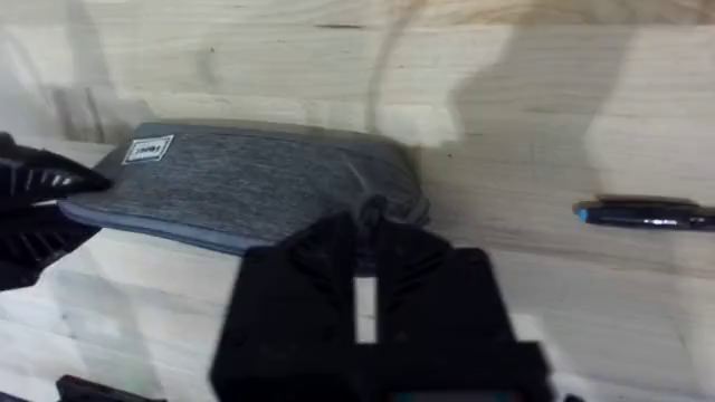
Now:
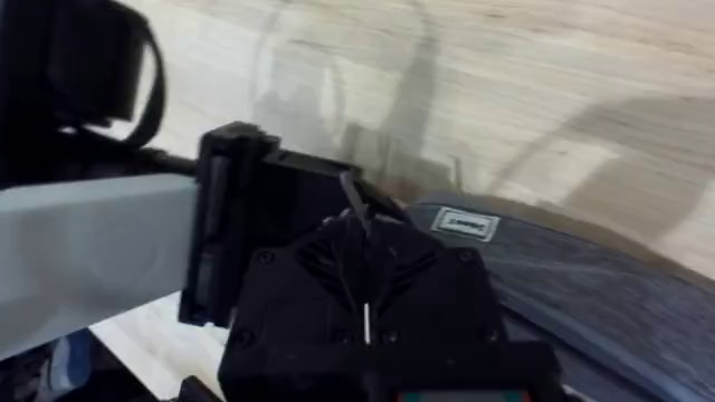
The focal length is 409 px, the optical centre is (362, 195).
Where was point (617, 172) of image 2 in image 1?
[255, 52]
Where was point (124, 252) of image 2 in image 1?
out of view
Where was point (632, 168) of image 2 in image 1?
[263, 43]
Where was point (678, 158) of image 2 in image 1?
[287, 22]
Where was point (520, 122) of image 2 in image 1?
[172, 34]
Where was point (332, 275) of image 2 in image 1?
on the gripper
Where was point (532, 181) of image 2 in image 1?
[205, 85]
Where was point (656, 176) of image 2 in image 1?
[280, 45]
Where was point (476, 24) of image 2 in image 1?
out of view
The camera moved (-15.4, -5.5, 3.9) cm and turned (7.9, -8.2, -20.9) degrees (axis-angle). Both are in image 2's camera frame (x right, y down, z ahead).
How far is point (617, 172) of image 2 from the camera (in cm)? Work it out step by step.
Match in image 1: (255, 52)
Lens distortion: small
Corrected for the turn = (255, 52) rotated by (-7.9, 8.2, 20.9) degrees = (362, 97)
Disparity in x = 362 - 617 = -255 px
Pixels from centre = 362 - 362 = 0 px
Depth = (focal length * move right - pixels from centre * move ahead) / disparity = (409 * (-15.4) - 0 * 3.9) / (-255) = (-6298.6 - 0) / (-255) = -6298.6 / (-255) = 24.7 cm
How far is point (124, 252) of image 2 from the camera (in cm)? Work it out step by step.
Match in image 1: out of view, so can't triangulate
Depth: about 17.6 cm
